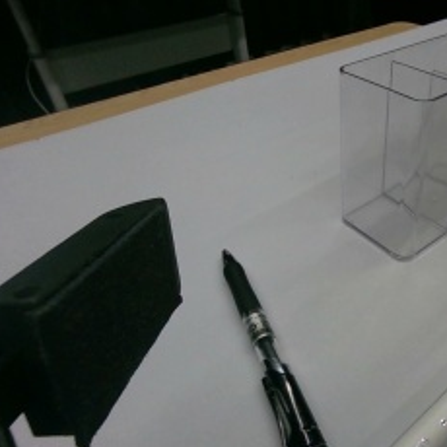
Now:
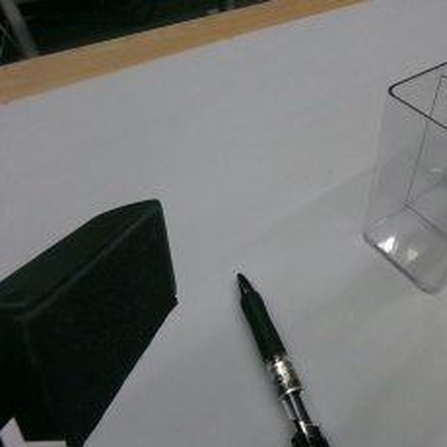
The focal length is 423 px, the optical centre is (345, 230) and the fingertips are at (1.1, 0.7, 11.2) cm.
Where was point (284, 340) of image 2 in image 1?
[261, 299]
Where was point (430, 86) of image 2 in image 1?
[383, 67]
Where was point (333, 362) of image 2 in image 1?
[308, 318]
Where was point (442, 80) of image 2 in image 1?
[394, 64]
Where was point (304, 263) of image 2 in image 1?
[286, 242]
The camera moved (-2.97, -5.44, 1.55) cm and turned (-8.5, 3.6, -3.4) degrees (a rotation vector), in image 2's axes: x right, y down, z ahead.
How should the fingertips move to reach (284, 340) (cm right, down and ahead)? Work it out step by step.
Match in image 1: (261, 299)
Lens distortion: small
With the camera's turn undone = (261, 299) rotated by (8.5, -3.6, 3.4) degrees = (232, 230)
Disparity in y = 230 - 340 = -110 px
Pixels from centre = 230 - 230 = 0 px
Depth = (focal length * move down - pixels from centre * move ahead) / disparity = (423 * (-5.44) - 0 * 1.55) / (-110) = (-2301.12 - 0) / (-110) = -2301.12 / (-110) = 20.9 cm
Right of the camera = (x - centre x) * depth / focal length = (284 - 345) * 20.9 / 423 = -3.0 cm
Down from the camera = (y - centre y) * depth / focal length = (340 - 230) * 20.9 / 423 = 5.4 cm
From the fingertips = (right, down, depth) - fingertips = (-3.0, 5.4, 20.9) - (1.1, 0.7, 11.2) = (-4.1, 4.7, 9.7) cm
Between the fingers? no
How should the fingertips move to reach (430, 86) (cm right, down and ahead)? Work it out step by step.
Match in image 1: (383, 67)
Lens distortion: small
With the camera's turn undone = (383, 67) rotated by (8.5, -3.6, 3.4) degrees = (370, -7)
Disparity in y = -7 - 86 = -93 px
Pixels from centre = -7 - 230 = -237 px
Depth = (focal length * move down - pixels from centre * move ahead) / disparity = (423 * (-5.44) - (-237) * 1.55) / (-93) = (-2301.12 - (-367.35)) / (-93) = -1933.77 / (-93) = 20.8 cm
Right of the camera = (x - centre x) * depth / focal length = (430 - 345) * 20.8 / 423 = 4.2 cm
Down from the camera = (y - centre y) * depth / focal length = (86 - 230) * 20.8 / 423 = -7.1 cm
From the fingertips = (right, down, depth) - fingertips = (4.2, -7.1, 20.8) - (1.1, 0.7, 11.2) = (3.1, -7.8, 9.6) cm
Between the fingers? no
